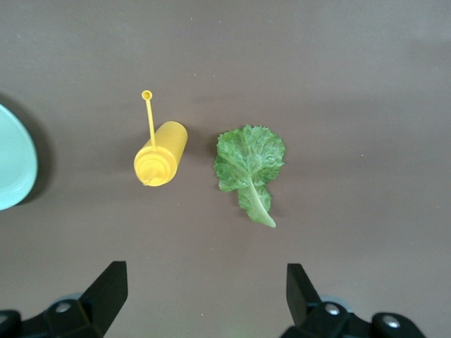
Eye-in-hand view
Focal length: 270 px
Measured at the fingertips, my distance to the plate at pixel (17, 151) is 41.9 centimetres.
